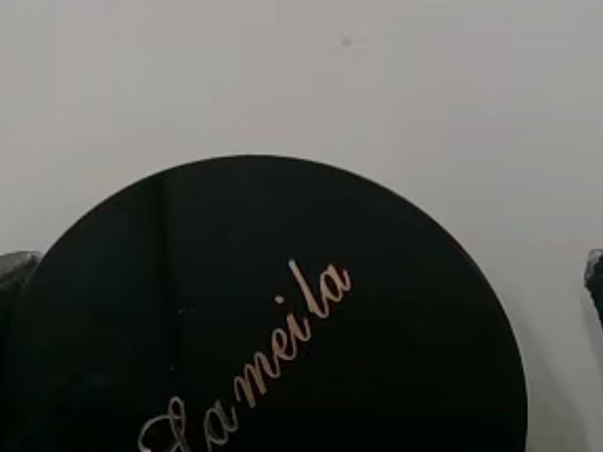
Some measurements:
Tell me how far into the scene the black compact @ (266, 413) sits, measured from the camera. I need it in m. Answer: 0.075
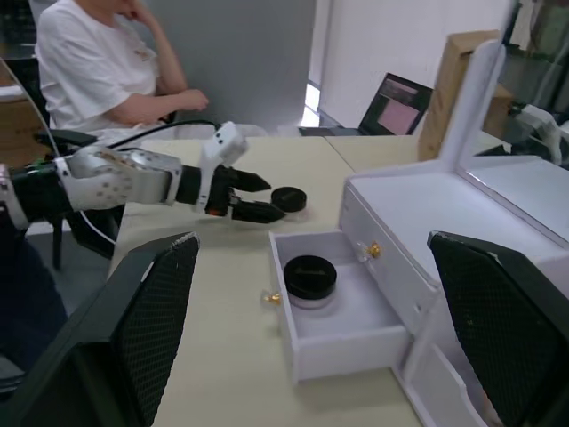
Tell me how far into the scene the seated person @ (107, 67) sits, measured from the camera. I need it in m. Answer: 1.050
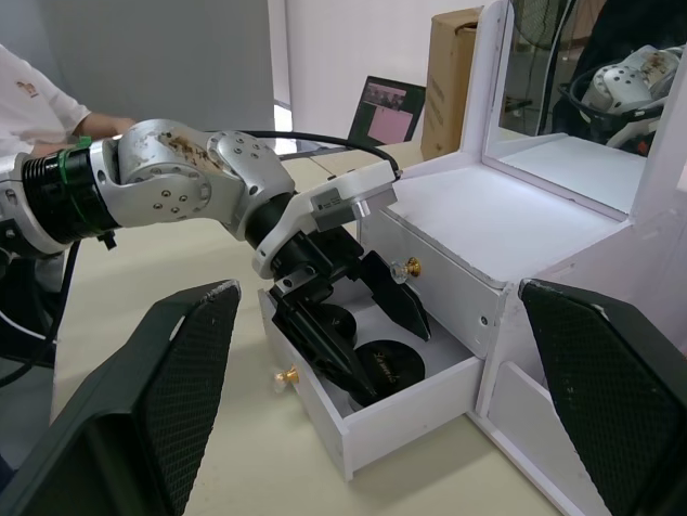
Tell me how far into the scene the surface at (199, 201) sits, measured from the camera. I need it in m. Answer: 0.279
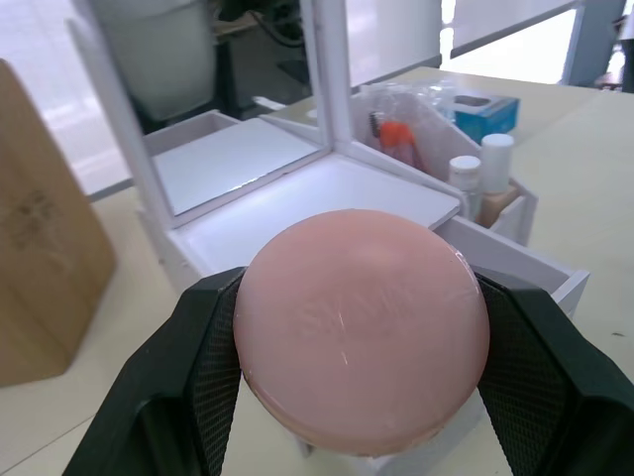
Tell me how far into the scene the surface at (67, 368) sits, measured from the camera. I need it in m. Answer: 0.339
